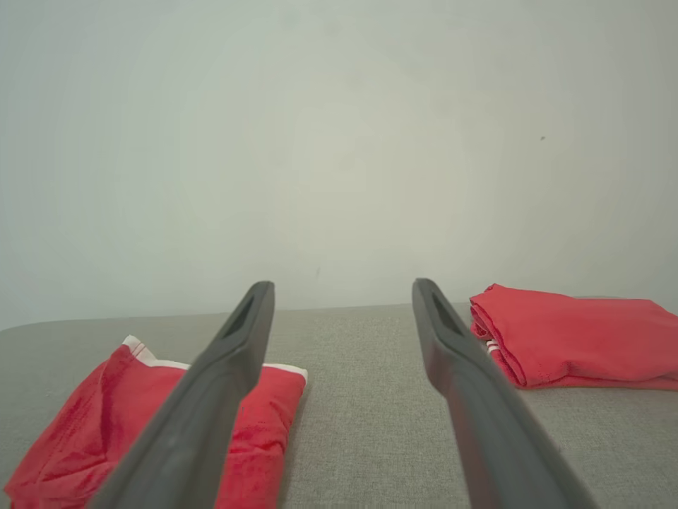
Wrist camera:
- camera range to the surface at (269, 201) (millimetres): 644
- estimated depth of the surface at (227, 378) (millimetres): 77
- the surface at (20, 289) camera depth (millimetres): 817
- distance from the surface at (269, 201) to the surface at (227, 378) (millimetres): 589
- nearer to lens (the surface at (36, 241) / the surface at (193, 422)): surface at (193, 422)
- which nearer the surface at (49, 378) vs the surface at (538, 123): surface at (49, 378)
